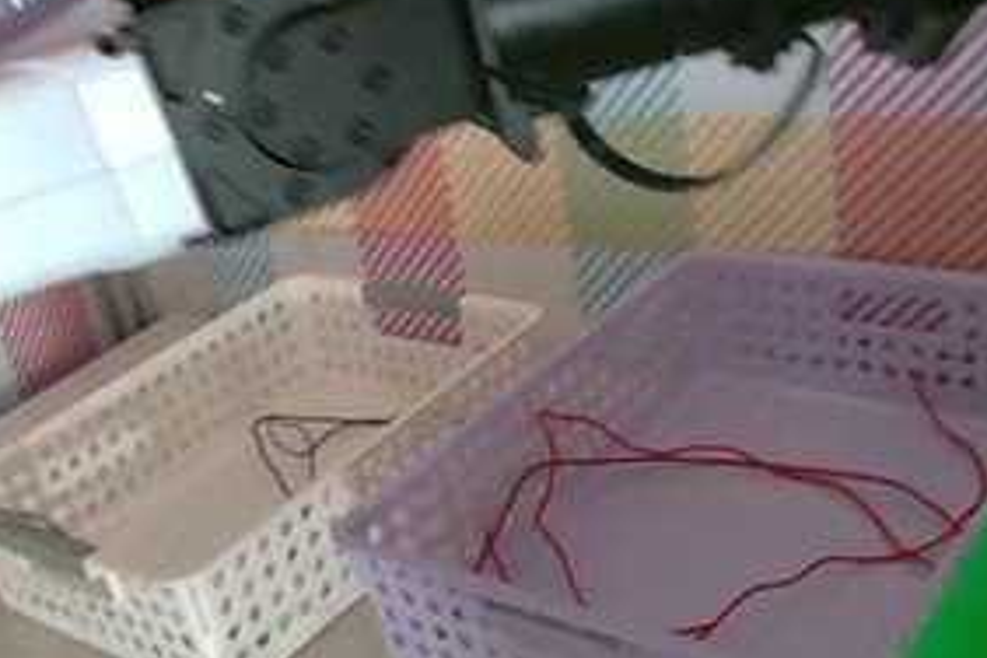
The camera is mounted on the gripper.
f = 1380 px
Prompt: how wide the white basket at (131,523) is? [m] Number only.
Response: 0.315

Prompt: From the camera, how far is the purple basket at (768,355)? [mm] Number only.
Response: 816

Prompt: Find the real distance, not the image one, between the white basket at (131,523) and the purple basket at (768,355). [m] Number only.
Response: 0.392

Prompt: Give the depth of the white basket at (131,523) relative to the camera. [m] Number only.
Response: 0.822

